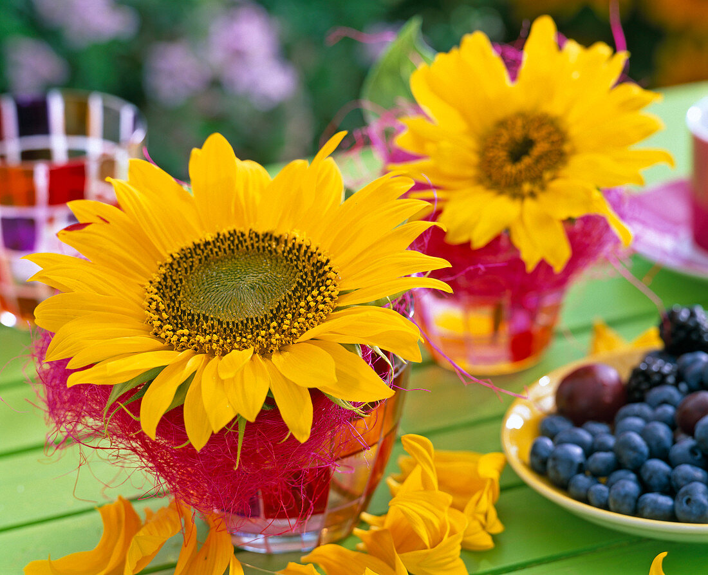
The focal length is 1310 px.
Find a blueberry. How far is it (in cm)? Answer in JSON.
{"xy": [565, 463], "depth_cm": 46.8}
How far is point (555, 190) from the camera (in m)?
0.504
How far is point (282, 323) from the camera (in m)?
0.425
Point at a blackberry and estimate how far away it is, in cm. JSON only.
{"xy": [650, 377], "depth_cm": 50.2}
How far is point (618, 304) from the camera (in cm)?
62.4
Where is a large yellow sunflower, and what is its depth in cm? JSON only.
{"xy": [236, 289], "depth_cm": 44.1}
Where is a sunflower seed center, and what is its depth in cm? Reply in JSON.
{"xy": [241, 292], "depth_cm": 43.8}
